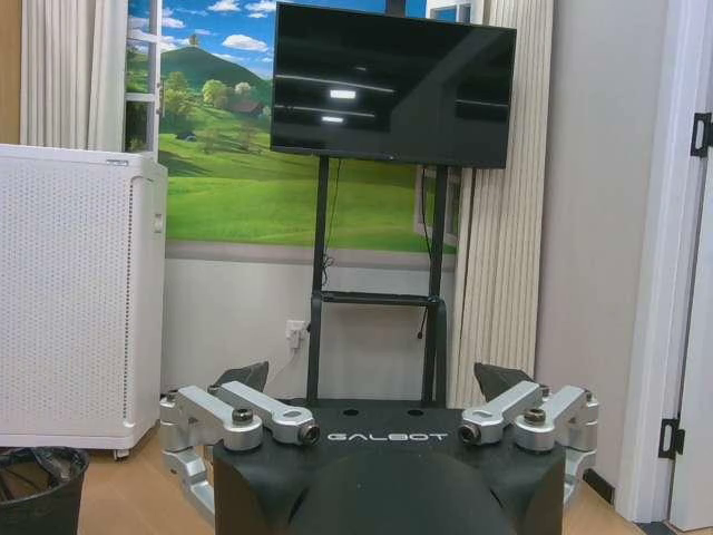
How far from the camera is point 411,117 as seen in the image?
68.23 inches

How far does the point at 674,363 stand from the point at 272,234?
156.1 centimetres

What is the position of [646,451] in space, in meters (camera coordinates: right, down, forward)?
(0.919, 0.561, 1.336)

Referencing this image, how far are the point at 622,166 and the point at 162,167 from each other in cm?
163.8

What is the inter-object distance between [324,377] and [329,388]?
58 mm

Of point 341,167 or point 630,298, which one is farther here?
point 341,167

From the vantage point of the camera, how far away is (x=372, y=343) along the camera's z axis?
2.05 m

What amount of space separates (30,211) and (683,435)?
217.1 centimetres

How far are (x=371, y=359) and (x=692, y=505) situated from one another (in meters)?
1.23

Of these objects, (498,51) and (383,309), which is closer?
(498,51)

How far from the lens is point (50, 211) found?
1408 millimetres

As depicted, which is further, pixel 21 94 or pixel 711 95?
pixel 21 94

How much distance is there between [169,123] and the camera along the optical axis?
1.91 metres

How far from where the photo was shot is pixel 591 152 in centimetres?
162.6

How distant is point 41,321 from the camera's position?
1.43 m

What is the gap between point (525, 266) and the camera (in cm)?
190.7

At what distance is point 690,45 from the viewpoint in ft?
4.07

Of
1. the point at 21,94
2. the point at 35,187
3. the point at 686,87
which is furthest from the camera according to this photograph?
the point at 21,94

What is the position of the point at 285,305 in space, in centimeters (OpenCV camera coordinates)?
(-29.7, 16.0, 200.8)

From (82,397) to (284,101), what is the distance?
1.28 meters

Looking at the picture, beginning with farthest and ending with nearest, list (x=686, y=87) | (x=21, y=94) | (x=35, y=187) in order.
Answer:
(x=21, y=94) → (x=35, y=187) → (x=686, y=87)

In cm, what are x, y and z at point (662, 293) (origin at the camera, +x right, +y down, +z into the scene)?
(93.0, 6.7, 128.5)

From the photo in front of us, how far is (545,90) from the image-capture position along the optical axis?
6.107 ft
